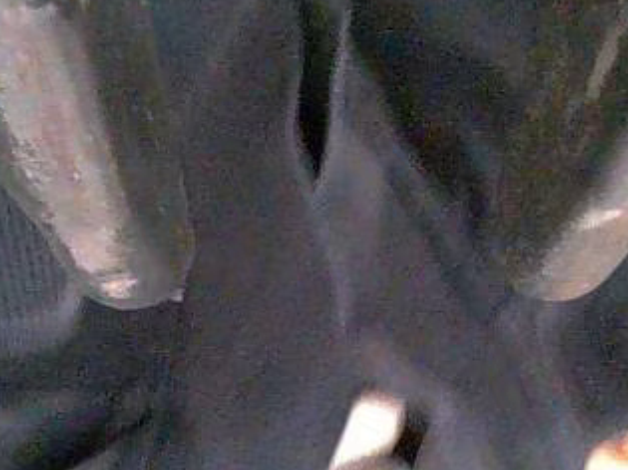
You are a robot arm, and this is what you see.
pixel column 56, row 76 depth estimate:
6 centimetres
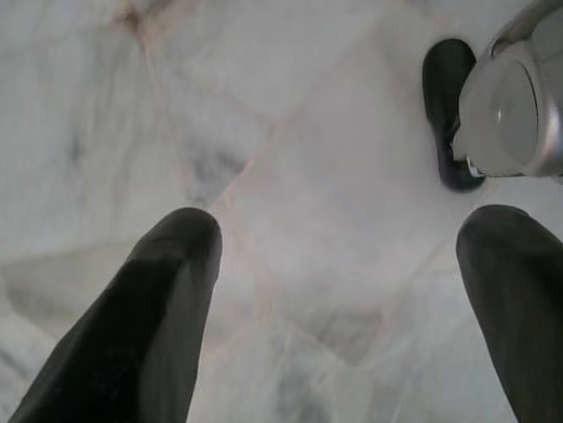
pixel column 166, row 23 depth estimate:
60 centimetres
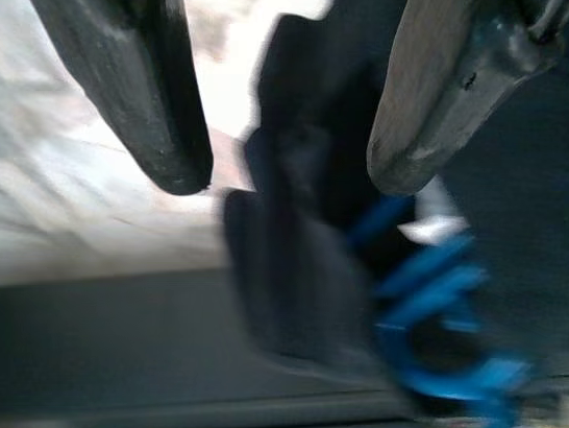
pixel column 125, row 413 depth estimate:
84 centimetres
